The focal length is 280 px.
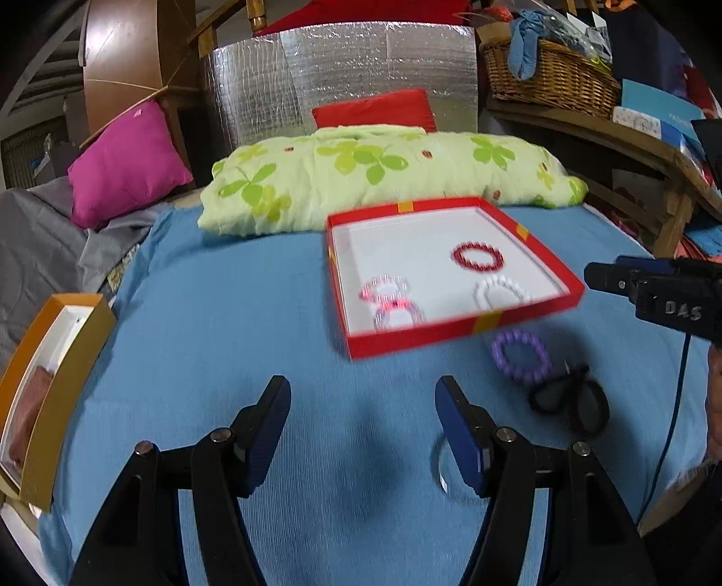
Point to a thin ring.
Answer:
[439, 464]

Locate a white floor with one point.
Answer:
[445,295]

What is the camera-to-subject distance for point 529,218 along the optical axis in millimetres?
425

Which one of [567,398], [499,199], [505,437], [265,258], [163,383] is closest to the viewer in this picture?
[505,437]

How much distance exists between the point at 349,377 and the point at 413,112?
949 mm

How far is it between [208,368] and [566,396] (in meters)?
0.336

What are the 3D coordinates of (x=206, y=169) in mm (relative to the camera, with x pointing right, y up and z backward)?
(-581, 529, -831)

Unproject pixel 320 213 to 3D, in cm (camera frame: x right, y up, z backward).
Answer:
(-6.4, 15.3, -42.3)

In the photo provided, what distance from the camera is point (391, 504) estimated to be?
0.150 meters

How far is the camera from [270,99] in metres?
0.756

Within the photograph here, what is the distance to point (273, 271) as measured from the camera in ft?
1.210

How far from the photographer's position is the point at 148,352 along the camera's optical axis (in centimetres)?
27.3

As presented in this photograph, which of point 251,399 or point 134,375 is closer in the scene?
point 251,399

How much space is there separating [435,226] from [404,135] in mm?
218

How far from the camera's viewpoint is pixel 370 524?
14.1 cm

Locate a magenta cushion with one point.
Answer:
[127,164]

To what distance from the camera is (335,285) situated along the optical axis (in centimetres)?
27.6

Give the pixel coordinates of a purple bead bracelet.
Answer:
[520,356]

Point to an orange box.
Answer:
[49,397]

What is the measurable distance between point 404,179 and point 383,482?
423mm

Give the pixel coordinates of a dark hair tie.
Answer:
(571, 401)

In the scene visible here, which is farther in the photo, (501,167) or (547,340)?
(501,167)

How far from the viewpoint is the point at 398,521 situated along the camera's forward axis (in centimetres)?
14.1
